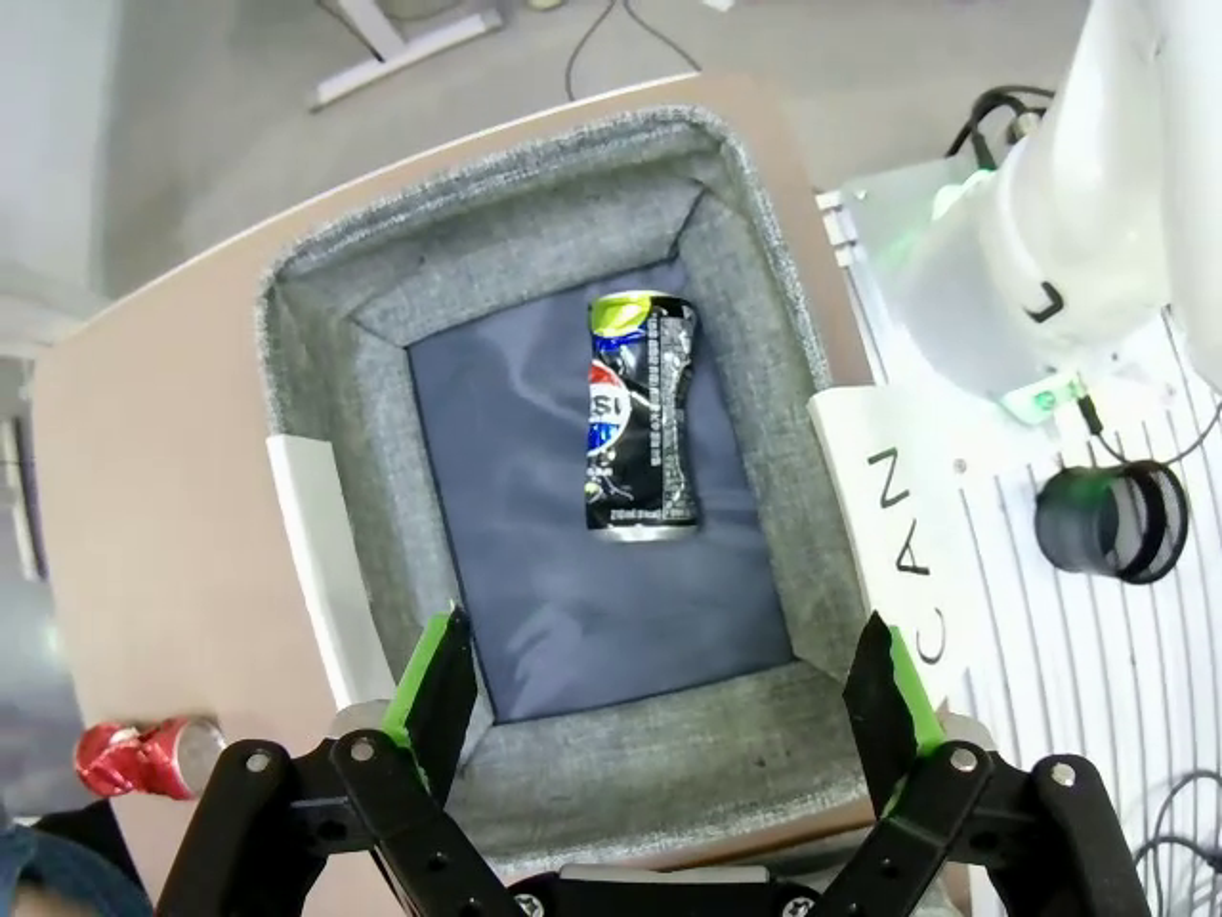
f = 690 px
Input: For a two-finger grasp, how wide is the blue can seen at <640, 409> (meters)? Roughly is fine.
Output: 0.04 meters
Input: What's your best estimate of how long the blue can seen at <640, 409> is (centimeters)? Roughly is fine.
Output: 11 centimeters
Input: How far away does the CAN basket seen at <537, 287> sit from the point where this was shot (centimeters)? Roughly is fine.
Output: 35 centimeters
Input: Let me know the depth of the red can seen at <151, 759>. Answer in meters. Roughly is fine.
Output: 0.34 meters
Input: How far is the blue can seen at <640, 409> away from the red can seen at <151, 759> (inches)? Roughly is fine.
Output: 15 inches
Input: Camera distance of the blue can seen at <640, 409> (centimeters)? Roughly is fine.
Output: 31 centimeters
